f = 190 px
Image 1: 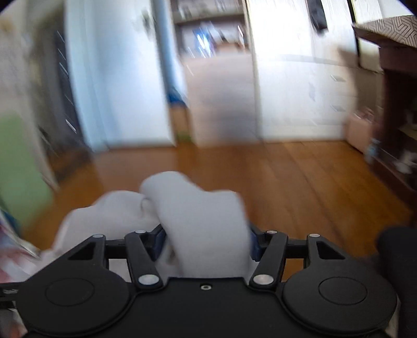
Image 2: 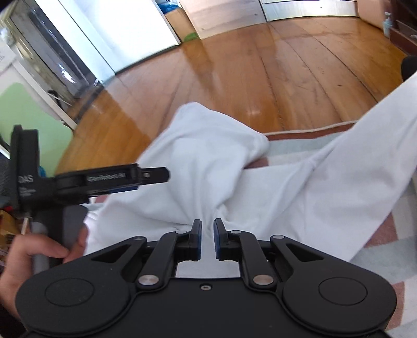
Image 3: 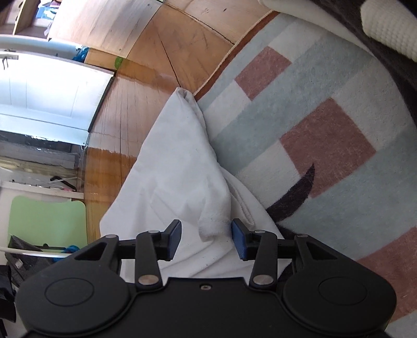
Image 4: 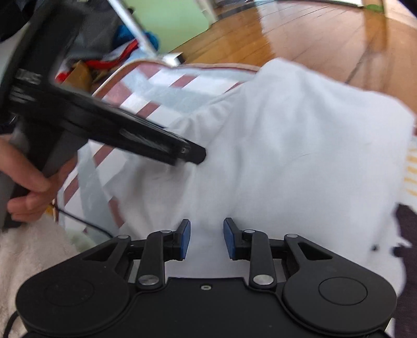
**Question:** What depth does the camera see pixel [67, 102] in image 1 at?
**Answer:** 174 centimetres

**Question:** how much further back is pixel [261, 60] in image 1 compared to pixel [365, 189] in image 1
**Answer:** 39 centimetres

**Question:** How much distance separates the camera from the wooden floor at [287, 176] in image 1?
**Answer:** 76 centimetres

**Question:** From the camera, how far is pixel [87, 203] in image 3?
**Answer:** 108 centimetres

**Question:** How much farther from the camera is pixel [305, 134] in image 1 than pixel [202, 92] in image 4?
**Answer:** 75 centimetres

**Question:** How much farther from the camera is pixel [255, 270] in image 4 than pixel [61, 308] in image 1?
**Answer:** 3 centimetres

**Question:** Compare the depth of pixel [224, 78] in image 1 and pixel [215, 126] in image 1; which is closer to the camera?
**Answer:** Pixel [224, 78] in image 1

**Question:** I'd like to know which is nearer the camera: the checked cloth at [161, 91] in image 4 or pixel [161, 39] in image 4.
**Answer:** The checked cloth at [161, 91] in image 4

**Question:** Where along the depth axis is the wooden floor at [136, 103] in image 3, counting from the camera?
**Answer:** 57 centimetres

